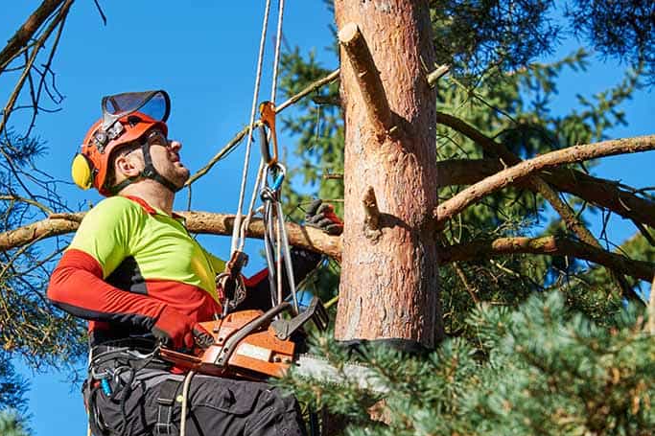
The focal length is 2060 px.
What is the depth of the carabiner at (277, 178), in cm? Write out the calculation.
Opposite edges: (278, 162), (276, 191)
True size ≈ 9.7 cm
Size in pixels = sqrt((278 - 276)^2 + (191 - 162)^2) = 29 px
Depth = focal length * true size / size in pixels = 2060 * 9.7 / 29 = 689.0 cm
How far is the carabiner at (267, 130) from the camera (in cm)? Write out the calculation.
Opposite edges: (266, 100), (270, 168)
True size ≈ 23.1 cm
Size in pixels = sqrt((270 - 266)^2 + (168 - 100)^2) = 68 px
Depth = focal length * true size / size in pixels = 2060 * 23.1 / 68 = 699.8 cm
